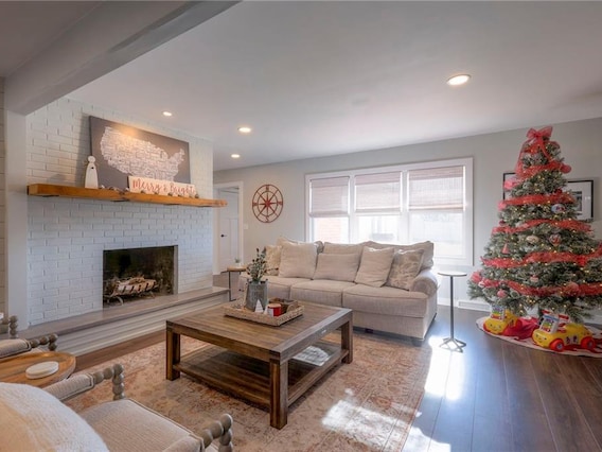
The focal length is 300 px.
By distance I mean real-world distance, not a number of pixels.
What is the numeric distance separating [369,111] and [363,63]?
1017 mm

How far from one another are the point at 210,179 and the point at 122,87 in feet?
6.09

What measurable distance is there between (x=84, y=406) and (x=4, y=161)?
2065 mm

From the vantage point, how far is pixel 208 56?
2.15 metres

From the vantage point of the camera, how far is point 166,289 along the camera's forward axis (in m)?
3.95

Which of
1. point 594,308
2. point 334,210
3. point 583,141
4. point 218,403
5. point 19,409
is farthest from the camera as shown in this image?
point 334,210

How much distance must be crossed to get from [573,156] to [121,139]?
5.27 m

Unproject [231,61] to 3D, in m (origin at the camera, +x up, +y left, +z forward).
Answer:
(1.22, 0.52, 2.21)

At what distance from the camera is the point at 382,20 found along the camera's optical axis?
1.78m

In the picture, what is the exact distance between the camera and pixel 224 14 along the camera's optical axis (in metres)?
1.71

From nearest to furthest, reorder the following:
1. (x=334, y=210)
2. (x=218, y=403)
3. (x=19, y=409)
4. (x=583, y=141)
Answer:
1. (x=19, y=409)
2. (x=218, y=403)
3. (x=583, y=141)
4. (x=334, y=210)

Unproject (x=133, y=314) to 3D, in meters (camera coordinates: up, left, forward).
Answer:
(-0.92, 1.74, 3.07)

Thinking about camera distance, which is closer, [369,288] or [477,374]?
[477,374]

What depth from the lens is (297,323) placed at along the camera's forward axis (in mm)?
2271

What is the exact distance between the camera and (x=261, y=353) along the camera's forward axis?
1822 millimetres

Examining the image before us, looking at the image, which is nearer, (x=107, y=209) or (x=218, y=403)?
(x=218, y=403)

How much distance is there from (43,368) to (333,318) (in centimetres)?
178

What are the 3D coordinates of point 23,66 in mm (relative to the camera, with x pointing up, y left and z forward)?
(1220, 2122, 2256)

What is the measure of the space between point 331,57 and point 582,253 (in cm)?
297

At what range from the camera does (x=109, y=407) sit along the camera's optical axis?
1.22 metres

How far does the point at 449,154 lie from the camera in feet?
14.2

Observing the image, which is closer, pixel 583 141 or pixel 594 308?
pixel 594 308

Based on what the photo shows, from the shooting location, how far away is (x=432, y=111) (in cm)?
324
